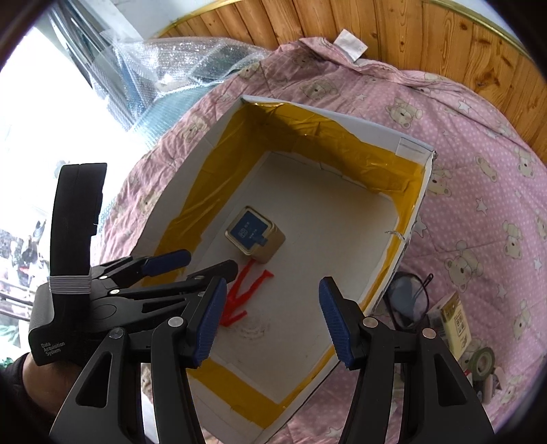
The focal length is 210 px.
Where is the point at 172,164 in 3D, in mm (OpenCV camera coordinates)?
(-211, -130, 399)

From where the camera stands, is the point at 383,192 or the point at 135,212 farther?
the point at 135,212

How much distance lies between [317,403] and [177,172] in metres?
0.321

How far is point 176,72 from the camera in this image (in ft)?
1.660

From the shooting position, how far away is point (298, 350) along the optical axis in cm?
21.9

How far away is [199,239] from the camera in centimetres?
28.3

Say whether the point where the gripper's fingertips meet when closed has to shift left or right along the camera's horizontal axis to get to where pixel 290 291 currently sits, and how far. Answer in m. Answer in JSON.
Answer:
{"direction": "right", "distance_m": 0.023}

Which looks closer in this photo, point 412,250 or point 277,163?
point 412,250

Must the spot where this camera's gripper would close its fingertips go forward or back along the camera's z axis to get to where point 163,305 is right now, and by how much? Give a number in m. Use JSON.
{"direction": "back", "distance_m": 0.023}

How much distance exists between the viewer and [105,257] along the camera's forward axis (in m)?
0.404

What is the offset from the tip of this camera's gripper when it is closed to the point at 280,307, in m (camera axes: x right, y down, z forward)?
(0.011, 0.064, 0.115)

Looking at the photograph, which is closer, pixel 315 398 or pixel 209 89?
pixel 315 398

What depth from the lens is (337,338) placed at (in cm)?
7.9

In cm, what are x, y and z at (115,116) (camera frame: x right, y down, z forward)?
(-68.1, -47.6, 63.4)

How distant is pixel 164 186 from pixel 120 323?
37.6cm

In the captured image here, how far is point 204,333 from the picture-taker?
76mm

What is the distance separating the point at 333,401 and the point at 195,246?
11.00 inches

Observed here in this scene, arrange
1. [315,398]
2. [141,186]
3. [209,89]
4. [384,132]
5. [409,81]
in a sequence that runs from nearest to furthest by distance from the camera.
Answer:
[384,132] → [315,398] → [409,81] → [141,186] → [209,89]

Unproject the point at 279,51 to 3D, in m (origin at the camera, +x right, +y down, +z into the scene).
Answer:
(0.020, -0.410, 0.366)

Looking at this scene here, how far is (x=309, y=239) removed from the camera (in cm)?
26.3

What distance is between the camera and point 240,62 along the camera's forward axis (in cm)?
41.5

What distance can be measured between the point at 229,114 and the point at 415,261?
29.0 centimetres

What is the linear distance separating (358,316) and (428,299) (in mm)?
177

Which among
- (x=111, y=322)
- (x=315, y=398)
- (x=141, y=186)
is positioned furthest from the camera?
(x=141, y=186)

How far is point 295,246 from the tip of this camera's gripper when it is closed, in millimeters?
139

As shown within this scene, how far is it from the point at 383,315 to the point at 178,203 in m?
0.274

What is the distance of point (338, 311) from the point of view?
0.274 ft
